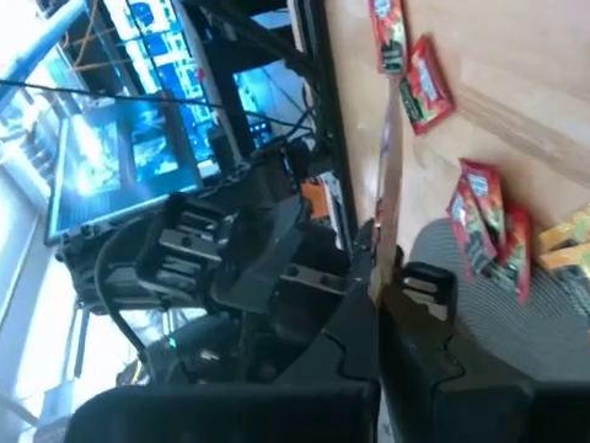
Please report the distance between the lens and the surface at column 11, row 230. 378.2 centimeters
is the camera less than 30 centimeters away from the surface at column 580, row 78 yes
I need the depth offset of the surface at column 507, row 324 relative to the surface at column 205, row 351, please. 5.0 centimeters
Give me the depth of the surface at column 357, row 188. 64.6 centimeters
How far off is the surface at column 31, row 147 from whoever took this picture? 400.2 centimeters
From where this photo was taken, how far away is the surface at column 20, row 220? 392.7 centimeters
